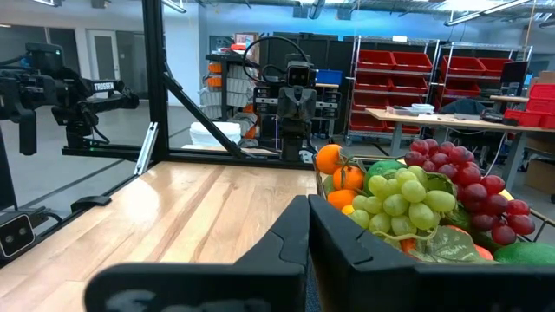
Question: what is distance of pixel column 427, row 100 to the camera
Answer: 4.40 m

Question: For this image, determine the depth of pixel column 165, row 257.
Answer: 0.38 m

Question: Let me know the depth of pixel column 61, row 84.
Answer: 0.68 m

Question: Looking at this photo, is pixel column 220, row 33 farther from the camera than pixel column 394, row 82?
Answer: yep

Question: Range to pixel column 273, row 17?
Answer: 5.38 m

